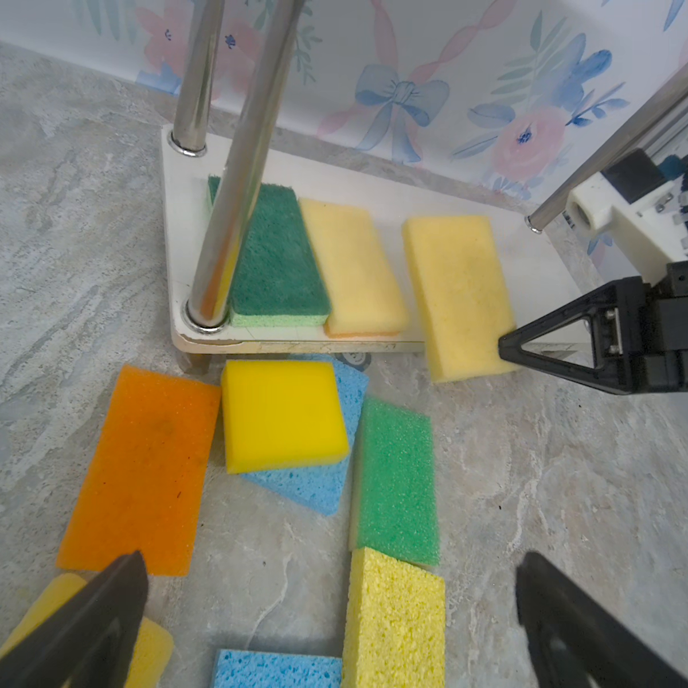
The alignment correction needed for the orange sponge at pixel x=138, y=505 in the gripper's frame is 11.1 centimeters to the left and 8.9 centimeters down.
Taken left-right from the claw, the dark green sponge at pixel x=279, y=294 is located 3.1 centimeters to the left.
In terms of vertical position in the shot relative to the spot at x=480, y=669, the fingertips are further up.
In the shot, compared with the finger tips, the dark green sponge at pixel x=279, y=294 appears higher.
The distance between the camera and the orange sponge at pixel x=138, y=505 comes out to 22.7 centimeters.
